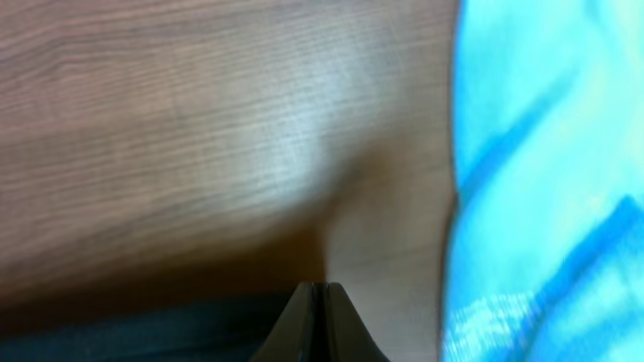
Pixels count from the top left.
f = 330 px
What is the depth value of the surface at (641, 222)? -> Approximately 14.3 cm
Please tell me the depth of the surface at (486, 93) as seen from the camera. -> Approximately 15.4 cm
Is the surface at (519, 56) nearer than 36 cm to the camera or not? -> Yes
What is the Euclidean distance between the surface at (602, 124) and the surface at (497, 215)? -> Approximately 5.9 cm
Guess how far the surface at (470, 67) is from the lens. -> Approximately 15.5 cm
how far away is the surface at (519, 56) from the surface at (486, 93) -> Approximately 2.0 cm
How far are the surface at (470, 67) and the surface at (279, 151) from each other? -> Approximately 10.3 cm
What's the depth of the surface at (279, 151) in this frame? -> Approximately 17.4 cm
